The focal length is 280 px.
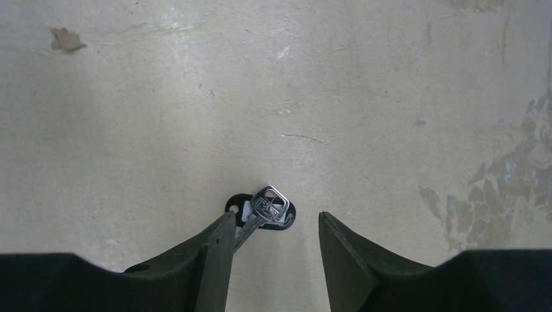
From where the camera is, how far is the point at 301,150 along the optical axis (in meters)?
0.197

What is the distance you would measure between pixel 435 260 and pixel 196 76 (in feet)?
0.779

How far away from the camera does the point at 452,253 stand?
24.2 centimetres

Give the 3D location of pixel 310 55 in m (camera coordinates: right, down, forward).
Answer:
(0.020, -0.072, 0.195)

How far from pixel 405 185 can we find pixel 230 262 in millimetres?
161

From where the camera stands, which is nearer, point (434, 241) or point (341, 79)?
point (341, 79)

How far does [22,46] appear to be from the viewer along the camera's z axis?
150 mm

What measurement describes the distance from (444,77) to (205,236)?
0.225 m

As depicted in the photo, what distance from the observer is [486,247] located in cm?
25.3

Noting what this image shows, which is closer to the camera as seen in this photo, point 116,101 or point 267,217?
point 116,101

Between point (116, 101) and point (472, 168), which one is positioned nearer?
point (116, 101)

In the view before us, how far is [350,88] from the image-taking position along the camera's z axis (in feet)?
0.672

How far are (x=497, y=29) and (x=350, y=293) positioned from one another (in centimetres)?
27.6

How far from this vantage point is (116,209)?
168mm

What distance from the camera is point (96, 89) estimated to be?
16.1 centimetres

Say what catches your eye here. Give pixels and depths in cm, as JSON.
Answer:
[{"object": "plain silvery key", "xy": [265, 207], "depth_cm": 19.2}]

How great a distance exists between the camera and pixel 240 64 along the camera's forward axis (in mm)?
182

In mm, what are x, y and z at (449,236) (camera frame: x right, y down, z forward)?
(144, 66, 240)
